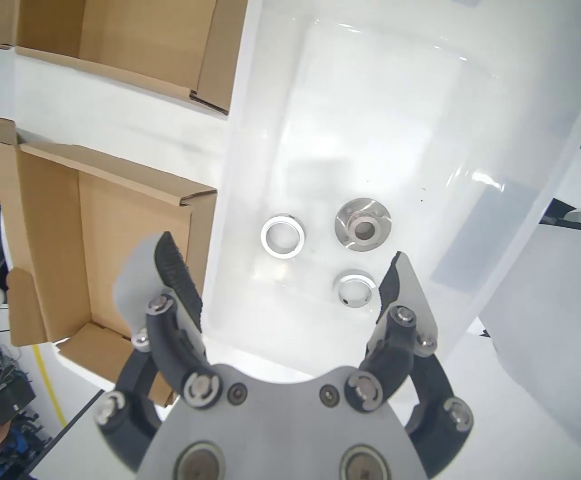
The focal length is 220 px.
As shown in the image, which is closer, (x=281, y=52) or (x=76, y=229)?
(x=281, y=52)

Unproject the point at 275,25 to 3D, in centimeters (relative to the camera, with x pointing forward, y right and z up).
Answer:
(18.9, -0.7, 20.0)

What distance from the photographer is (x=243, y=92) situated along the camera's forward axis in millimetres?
211

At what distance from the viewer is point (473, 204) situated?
0.20 m

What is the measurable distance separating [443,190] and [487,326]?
207 mm

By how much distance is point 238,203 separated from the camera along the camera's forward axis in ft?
0.82

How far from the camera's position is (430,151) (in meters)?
0.20

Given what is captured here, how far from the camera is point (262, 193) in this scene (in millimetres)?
241

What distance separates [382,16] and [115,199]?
1.156 ft

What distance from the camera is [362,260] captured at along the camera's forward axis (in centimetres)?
24.3

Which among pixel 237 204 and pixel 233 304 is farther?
pixel 233 304

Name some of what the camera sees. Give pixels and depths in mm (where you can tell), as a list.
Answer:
- small collar [354, 288]: 246 mm
- ring [282, 237]
- clear tray [254, 136]
- flanged hub [363, 225]: 211 mm

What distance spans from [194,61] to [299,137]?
0.13 meters

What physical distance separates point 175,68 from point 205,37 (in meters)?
0.04

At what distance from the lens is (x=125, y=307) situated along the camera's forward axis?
0.08 meters

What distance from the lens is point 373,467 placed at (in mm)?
44

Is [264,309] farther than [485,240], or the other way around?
[264,309]

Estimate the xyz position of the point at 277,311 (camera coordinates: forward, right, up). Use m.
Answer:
(0.287, -0.007, -0.090)
